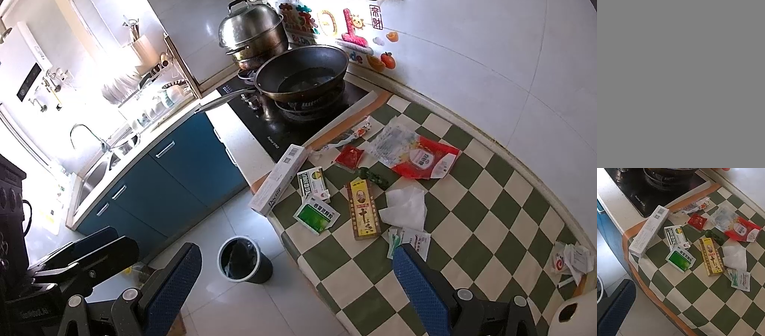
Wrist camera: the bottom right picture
Could you tell me the width of the yellow box at pixel (711, 256)? Answer in cm. No need to be exact. Answer in a sentence.
Answer:
In reality, the yellow box at pixel (711, 256) is 6 cm wide.
what length is the yellow box at pixel (711, 256)
Answer in cm. No need to be exact. Answer in a sentence.
Answer:
The true length of the yellow box at pixel (711, 256), not its pixel size, is 14 cm.
Report the depth value at the checkered cloth at pixel (727, 306). Answer in cm. No need to be exact. Answer in a sentence.
Answer:
The checkered cloth at pixel (727, 306) lies at roughly 47 cm from the camera.
